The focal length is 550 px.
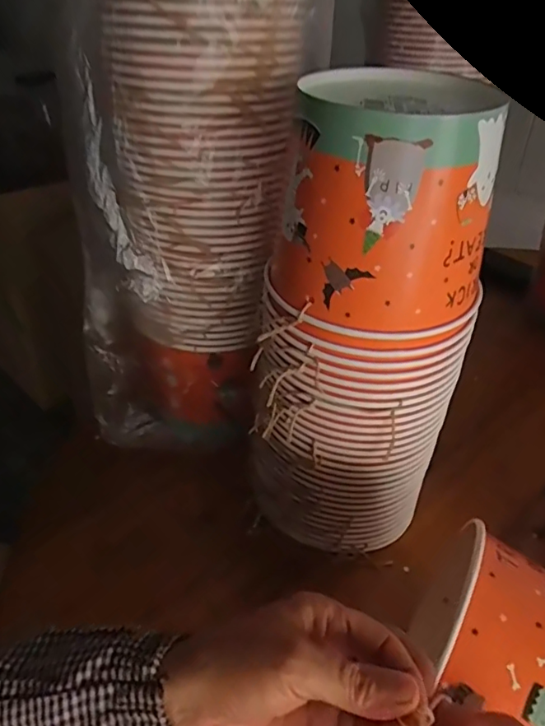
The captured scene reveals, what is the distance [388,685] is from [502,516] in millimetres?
352

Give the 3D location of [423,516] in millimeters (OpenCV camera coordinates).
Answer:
(148, 150, 535)

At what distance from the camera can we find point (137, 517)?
500 millimetres

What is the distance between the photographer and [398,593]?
48.5 cm

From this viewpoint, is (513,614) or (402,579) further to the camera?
(402,579)

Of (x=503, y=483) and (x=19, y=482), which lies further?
(x=19, y=482)

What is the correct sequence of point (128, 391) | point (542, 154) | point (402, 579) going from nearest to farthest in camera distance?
1. point (402, 579)
2. point (128, 391)
3. point (542, 154)

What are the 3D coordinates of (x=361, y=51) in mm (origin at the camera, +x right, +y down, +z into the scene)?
(118, -414, 729)

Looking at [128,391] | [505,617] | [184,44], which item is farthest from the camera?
[128,391]

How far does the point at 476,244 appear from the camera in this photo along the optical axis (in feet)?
1.161

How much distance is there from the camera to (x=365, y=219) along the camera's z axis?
325 millimetres

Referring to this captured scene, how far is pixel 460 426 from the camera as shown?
0.636 m

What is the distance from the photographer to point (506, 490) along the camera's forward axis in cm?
56.8

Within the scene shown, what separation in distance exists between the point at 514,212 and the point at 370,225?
1255 mm

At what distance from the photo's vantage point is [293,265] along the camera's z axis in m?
0.374

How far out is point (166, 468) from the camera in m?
0.533

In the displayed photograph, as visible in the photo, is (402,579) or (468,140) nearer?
(468,140)

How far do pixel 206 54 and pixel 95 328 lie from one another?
0.259 metres

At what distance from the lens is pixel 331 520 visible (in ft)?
1.549

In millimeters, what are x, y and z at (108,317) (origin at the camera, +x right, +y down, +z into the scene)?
(-153, -43, 511)

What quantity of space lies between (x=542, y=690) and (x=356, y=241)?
26.1 centimetres

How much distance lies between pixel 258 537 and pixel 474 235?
32.3 cm

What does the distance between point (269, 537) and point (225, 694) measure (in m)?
0.269
